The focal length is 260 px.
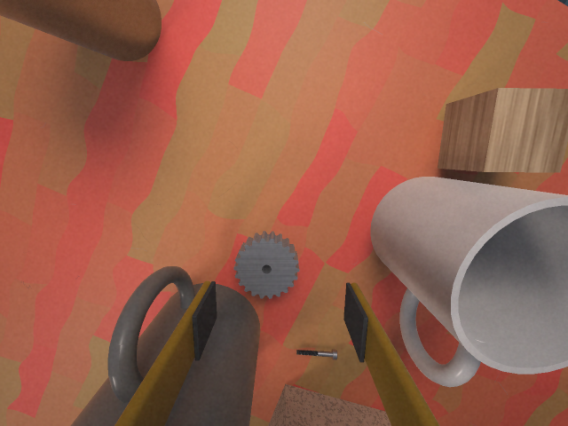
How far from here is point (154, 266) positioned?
19.4 cm

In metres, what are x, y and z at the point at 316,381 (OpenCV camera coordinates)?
(0.028, 0.143, 0.218)

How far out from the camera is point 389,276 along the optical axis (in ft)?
0.650

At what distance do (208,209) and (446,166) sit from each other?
0.165 meters

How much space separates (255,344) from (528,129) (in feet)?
0.670

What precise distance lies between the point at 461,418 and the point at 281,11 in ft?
1.159

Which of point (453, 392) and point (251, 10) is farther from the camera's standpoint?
point (453, 392)

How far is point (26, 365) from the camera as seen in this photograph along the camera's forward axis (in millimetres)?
212

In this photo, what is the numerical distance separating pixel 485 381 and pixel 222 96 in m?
0.312

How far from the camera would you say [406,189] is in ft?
0.547

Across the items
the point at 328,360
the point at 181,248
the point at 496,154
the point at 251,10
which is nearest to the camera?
the point at 496,154

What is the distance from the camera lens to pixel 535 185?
184mm

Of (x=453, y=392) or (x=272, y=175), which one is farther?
(x=453, y=392)

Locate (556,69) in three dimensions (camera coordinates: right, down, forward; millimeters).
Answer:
(177, -93, 167)

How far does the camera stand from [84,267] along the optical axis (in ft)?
0.635

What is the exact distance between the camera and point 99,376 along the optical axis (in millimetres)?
215

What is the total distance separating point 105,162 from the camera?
177 mm
